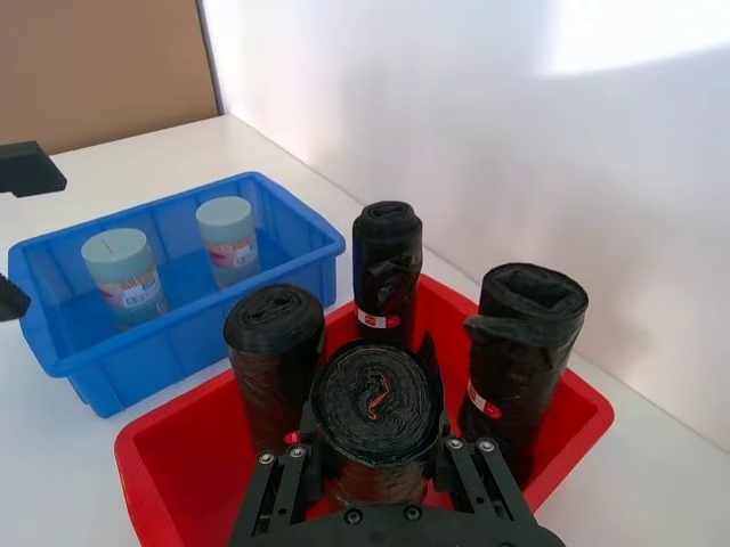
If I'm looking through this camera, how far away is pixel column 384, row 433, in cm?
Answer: 13.5 cm
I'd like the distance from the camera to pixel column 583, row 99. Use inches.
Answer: 12.0 in
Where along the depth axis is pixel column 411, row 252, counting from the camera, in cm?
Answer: 26.0 cm
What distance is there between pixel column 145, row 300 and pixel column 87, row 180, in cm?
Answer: 32.8 cm
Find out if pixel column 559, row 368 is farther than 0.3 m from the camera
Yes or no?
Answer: No
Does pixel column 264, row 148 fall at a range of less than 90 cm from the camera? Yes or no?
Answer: Yes
